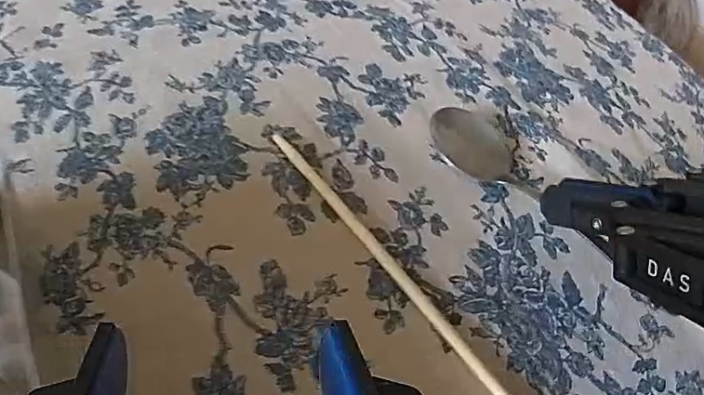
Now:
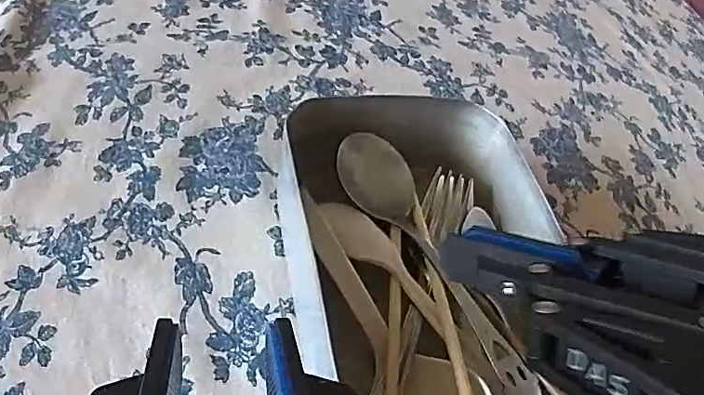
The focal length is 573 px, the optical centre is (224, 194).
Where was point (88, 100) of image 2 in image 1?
out of view
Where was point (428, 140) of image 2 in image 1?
out of view
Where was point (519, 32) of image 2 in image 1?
out of view
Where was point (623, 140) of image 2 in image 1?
[310, 94]
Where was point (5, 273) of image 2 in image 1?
out of view
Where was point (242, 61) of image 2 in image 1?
out of view
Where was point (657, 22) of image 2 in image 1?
out of view
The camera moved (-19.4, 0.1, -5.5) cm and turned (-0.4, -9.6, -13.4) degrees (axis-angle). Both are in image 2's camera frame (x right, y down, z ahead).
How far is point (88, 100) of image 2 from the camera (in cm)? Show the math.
In image 1: out of view, so can't triangulate
Estimated depth ~ 36.1 cm
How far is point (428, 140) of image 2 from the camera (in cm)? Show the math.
In image 1: out of view, so can't triangulate
Estimated depth ~ 30.3 cm
